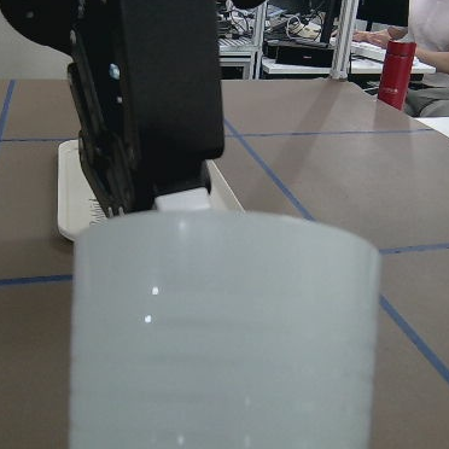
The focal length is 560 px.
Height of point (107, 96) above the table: 261 mm
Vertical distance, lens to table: 318 mm
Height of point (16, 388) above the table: 0 mm
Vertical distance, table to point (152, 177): 243 mm
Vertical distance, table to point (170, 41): 287 mm
